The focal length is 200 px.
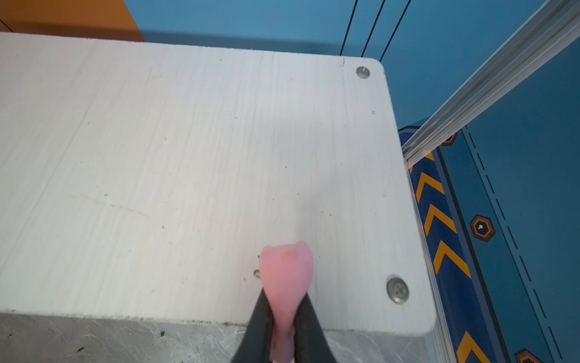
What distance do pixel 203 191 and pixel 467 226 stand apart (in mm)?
518

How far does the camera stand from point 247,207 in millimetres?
128

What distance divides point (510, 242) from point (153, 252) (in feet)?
1.659

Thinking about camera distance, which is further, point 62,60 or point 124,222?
point 62,60

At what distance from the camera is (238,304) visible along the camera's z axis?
108mm

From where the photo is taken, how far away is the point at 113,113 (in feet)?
0.504

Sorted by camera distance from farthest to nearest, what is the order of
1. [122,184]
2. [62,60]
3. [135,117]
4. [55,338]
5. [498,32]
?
[55,338] > [498,32] > [62,60] > [135,117] > [122,184]

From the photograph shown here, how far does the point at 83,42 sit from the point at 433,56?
1.542ft

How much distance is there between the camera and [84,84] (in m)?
0.164

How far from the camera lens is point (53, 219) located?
12.1 centimetres

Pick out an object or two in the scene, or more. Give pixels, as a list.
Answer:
- pig (287, 267)

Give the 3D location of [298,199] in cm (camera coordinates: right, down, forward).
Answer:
(1.0, 1.5, 13.1)

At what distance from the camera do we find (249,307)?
107 mm

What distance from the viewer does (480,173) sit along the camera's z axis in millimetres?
390

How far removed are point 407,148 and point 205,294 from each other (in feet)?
2.007

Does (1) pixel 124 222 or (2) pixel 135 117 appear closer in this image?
(1) pixel 124 222

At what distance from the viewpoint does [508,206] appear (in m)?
0.341

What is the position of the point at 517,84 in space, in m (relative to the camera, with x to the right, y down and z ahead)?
(0.384, -0.139, 0.332)
